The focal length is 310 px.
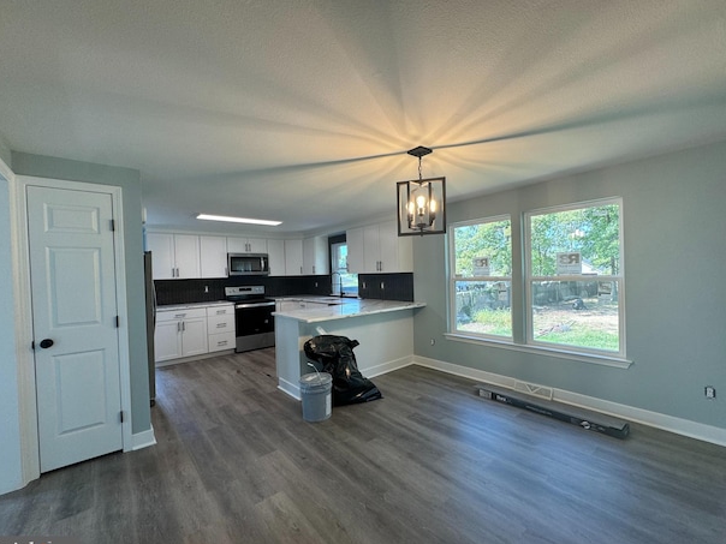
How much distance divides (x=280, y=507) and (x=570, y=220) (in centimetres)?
359

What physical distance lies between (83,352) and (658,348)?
15.6ft

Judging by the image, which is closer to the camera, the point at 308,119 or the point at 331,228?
the point at 308,119

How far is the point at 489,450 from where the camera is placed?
2.41 meters

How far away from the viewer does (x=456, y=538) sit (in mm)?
1621

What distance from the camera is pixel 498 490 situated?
6.45ft

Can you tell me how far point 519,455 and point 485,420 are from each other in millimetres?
562

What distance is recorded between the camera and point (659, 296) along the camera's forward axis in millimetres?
2649

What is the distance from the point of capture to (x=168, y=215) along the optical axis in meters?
4.44

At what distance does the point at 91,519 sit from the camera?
6.09ft

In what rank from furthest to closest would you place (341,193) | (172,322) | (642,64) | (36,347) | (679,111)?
(172,322) > (341,193) > (36,347) > (679,111) > (642,64)

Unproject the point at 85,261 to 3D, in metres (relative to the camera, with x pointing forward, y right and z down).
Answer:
(2.46, -2.13, -0.08)

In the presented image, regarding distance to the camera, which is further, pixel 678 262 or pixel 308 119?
pixel 678 262

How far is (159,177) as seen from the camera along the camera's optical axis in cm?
284

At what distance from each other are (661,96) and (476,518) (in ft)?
8.44

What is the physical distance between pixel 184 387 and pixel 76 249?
2.35 meters

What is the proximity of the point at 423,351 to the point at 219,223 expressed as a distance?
3889 millimetres

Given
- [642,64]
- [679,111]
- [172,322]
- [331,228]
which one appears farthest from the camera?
[331,228]

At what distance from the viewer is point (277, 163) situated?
8.46ft

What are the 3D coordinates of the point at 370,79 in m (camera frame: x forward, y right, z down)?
(1.49, 0.04, -0.90)

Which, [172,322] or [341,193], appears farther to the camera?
[172,322]

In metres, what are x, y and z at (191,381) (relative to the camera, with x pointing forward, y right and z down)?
(4.29, -2.34, 1.51)

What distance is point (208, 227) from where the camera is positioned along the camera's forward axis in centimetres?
552
